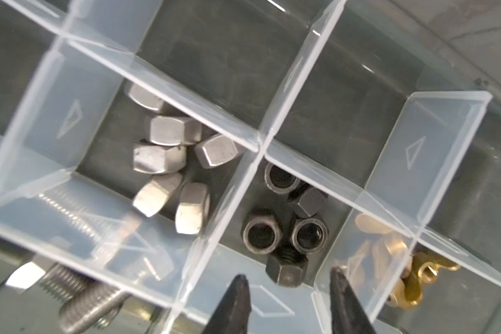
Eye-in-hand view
Sideways adjustment for the black nut seen at [287, 263] (centimeters)?
Close to 0.3 centimeters to the left.
With 10 centimeters more along my pointing direction, would I still be short of the black nut seen at [287, 263]? Answer yes or no.
no
